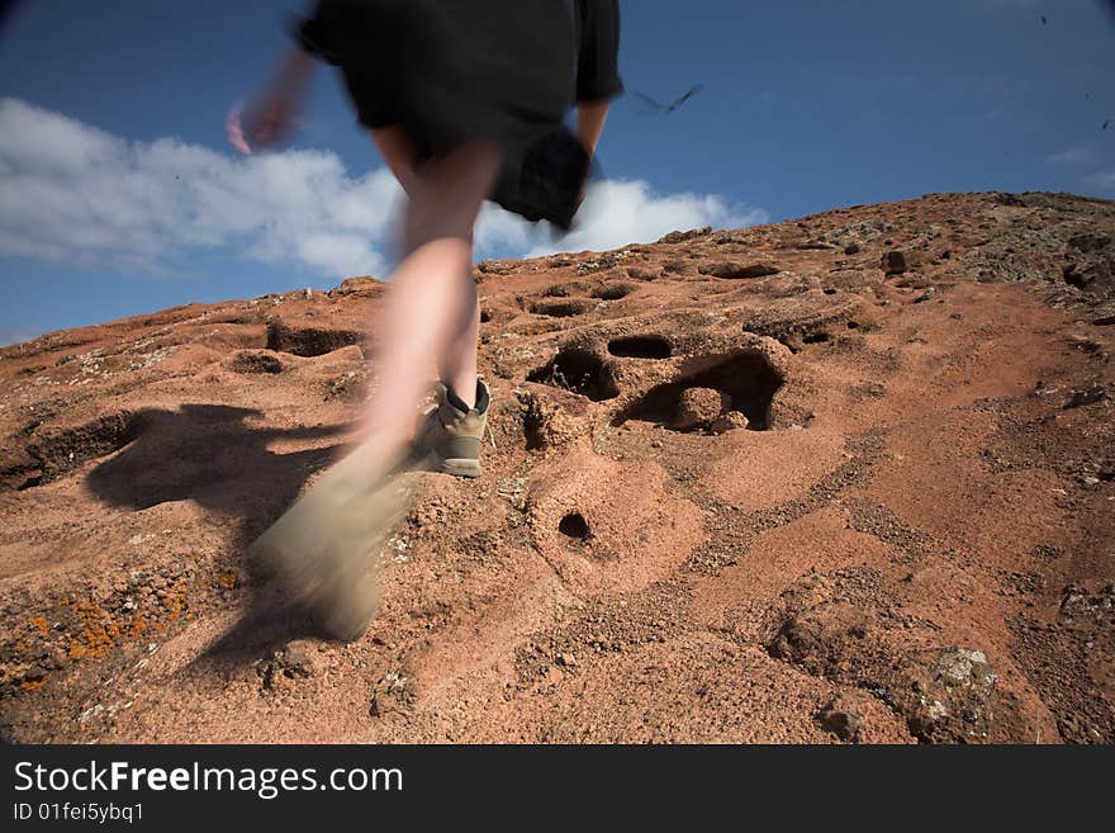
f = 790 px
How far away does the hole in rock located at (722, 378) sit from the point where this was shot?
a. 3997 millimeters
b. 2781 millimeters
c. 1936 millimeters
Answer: c
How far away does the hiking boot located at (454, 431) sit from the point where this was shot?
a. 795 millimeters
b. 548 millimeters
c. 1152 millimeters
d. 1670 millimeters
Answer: c
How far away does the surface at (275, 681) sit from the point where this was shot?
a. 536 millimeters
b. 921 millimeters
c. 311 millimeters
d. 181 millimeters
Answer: b
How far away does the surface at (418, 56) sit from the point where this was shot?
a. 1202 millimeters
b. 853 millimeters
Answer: b
